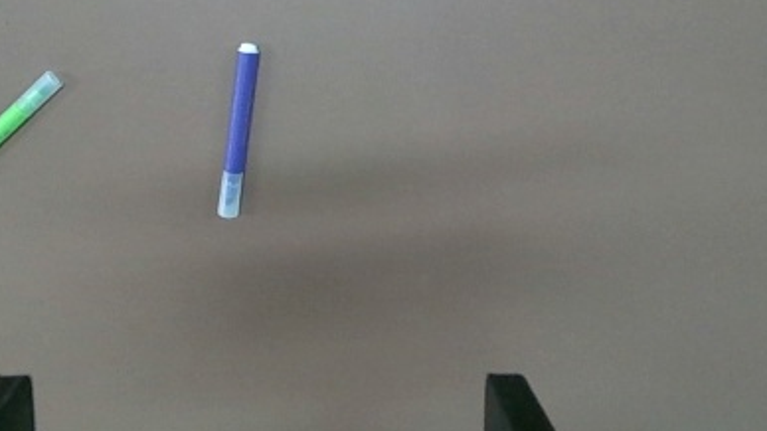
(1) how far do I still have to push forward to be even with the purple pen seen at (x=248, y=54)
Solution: The purple pen seen at (x=248, y=54) is 393 millimeters ahead.
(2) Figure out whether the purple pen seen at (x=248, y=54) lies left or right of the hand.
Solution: I'd say left.
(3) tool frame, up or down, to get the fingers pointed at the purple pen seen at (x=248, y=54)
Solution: In the end effector's frame, pointing straight at the purple pen seen at (x=248, y=54) requires the gripper to move up.
